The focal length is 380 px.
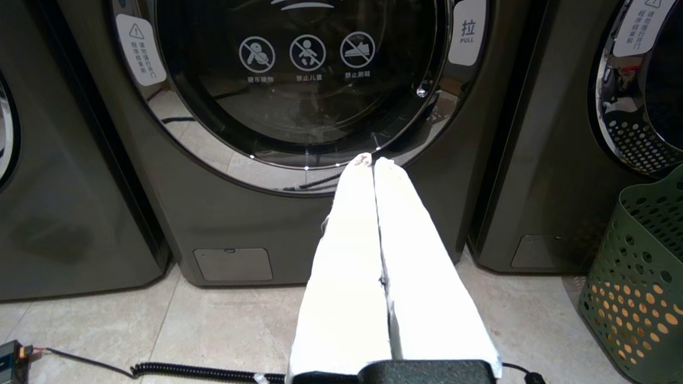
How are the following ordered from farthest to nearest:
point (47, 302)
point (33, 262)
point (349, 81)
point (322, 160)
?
point (47, 302)
point (33, 262)
point (322, 160)
point (349, 81)

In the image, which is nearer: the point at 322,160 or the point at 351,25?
the point at 351,25

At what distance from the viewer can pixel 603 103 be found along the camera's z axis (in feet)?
2.02

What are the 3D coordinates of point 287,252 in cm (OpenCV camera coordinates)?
(-11.7, 12.9, 81.6)

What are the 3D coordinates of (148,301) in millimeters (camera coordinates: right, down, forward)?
(-447, 254, 873)

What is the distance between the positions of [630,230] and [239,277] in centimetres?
76.0

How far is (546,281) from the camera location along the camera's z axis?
0.90m

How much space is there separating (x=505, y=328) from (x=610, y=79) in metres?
0.52

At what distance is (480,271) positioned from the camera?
3.044 ft

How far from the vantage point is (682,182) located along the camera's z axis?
0.69 meters

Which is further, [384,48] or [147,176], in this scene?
[147,176]

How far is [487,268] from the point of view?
0.93m

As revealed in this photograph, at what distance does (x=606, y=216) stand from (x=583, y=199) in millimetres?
77

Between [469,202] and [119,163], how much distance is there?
696 millimetres

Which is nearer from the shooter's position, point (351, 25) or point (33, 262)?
point (351, 25)

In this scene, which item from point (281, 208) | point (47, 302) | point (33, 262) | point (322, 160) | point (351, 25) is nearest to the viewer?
point (351, 25)

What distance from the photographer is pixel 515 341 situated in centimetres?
78.8

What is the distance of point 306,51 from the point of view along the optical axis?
55.9 centimetres

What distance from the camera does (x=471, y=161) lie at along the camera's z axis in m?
0.71

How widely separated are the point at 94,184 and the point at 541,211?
87.0cm

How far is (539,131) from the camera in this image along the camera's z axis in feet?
2.19

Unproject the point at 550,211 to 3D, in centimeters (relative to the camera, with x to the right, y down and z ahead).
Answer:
(42.3, 3.8, 77.5)

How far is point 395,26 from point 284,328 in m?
0.63
